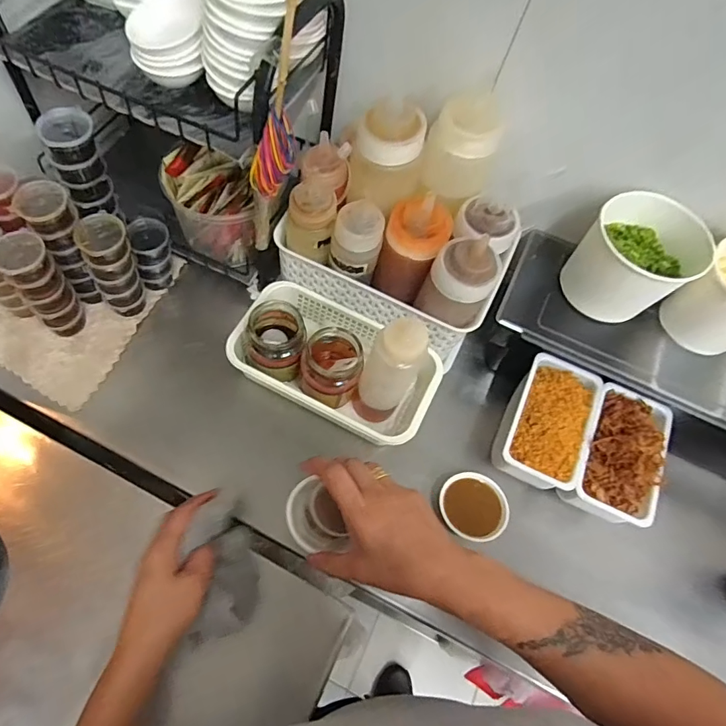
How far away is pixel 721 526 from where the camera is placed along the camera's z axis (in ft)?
1.808

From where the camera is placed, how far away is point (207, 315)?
0.578m

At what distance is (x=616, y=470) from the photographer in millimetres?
468

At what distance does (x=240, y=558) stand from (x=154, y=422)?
19.6 cm

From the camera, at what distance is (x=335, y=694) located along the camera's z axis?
1.077 metres

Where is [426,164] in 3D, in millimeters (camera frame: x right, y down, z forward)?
(56, -191, 489)

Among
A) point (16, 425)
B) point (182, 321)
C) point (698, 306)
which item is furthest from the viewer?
point (182, 321)

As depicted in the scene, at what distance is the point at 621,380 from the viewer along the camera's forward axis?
52.2 cm

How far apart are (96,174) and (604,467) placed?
597 mm

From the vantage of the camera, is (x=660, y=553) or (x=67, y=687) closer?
(x=67, y=687)

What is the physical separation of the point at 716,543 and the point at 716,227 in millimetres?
338

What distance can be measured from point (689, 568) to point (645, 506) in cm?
13.6

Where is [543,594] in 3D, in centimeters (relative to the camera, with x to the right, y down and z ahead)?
(12.7, 17.2, 33.0)

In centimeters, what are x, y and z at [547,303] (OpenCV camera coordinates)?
(19.0, -5.7, 52.8)

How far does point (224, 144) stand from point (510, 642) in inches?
18.27

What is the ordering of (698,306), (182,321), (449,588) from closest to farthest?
(449,588) → (698,306) → (182,321)

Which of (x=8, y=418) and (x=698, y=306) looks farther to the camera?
(x=698, y=306)

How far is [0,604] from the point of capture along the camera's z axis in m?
0.359

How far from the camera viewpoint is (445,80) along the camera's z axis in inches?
20.41

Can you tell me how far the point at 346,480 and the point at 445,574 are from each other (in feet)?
0.324

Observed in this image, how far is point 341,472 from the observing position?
0.352 m

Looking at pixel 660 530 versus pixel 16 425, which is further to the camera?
pixel 660 530

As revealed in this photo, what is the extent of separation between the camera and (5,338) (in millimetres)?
493
